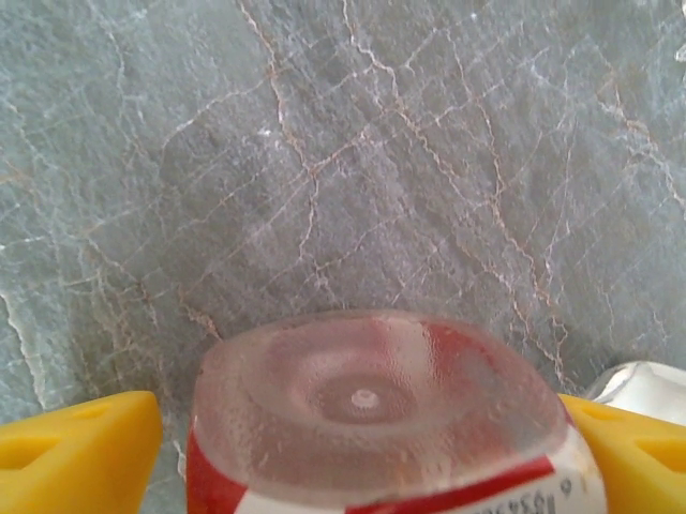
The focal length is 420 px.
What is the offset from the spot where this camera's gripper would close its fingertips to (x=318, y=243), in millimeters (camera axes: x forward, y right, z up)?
(13, -6, 38)

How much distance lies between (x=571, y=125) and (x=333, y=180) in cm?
7.5

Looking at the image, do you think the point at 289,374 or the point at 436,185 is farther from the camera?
the point at 436,185

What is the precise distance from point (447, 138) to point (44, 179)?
0.095 meters

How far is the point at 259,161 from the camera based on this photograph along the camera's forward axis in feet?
0.323

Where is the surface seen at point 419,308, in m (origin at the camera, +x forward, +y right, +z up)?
(0.118, 0.023, -0.014)

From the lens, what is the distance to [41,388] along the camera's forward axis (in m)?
0.093

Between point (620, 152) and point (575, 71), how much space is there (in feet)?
0.100

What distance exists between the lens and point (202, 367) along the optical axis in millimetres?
103

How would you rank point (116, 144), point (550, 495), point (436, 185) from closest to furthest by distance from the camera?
1. point (550, 495)
2. point (116, 144)
3. point (436, 185)

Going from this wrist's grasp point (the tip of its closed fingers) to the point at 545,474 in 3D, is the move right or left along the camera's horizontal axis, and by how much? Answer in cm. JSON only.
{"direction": "right", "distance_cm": 2.5}

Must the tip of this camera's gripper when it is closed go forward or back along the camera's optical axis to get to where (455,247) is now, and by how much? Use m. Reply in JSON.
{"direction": "forward", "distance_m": 0.025}

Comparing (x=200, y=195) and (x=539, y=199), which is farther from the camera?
(x=539, y=199)

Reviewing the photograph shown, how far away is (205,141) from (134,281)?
3.5cm

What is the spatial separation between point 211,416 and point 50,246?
5.6 cm

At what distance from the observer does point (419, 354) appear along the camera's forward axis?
80 millimetres

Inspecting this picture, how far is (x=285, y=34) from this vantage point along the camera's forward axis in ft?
0.314

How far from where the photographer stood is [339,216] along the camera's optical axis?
0.350 feet

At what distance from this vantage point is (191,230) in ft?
0.317

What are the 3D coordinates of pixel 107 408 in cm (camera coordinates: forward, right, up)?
(8.1, -4.5, -2.9)

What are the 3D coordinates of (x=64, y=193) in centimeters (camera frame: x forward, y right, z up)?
(8.8, -5.7, 1.4)

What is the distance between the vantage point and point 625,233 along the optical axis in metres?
0.136

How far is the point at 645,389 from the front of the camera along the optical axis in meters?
0.123

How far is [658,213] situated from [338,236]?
112mm

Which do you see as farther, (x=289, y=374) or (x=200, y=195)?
(x=200, y=195)

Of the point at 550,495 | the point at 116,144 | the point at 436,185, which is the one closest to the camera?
the point at 550,495

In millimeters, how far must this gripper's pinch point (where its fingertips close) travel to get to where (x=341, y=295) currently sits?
30
